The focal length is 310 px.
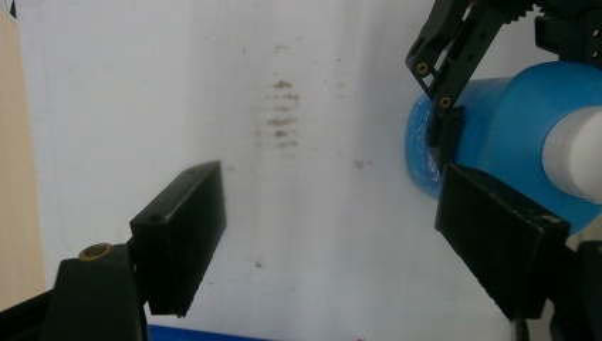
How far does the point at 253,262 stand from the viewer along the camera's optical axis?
1.035ft

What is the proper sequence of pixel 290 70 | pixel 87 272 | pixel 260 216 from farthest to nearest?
1. pixel 260 216
2. pixel 290 70
3. pixel 87 272

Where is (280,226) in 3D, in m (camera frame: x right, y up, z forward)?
(-0.021, -0.055, 0.307)

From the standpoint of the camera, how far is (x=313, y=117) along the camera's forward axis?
288mm

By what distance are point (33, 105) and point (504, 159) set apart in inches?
15.99

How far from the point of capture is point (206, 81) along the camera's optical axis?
0.959 feet

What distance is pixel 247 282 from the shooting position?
0.32m

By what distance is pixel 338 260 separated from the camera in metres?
0.31

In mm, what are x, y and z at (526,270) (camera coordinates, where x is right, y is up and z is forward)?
(49, -22, 66)

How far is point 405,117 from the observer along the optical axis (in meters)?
0.28

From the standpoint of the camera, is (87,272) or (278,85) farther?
(278,85)

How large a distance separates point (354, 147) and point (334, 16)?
11.8cm

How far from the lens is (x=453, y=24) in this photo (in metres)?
0.14

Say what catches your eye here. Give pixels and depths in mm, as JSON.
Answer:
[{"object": "bottle", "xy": [524, 142], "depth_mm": 118}, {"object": "cap", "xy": [578, 155], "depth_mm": 99}]

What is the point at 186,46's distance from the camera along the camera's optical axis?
0.29 meters

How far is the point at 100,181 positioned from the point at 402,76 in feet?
1.04

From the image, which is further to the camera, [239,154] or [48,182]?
[48,182]

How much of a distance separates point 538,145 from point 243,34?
249mm
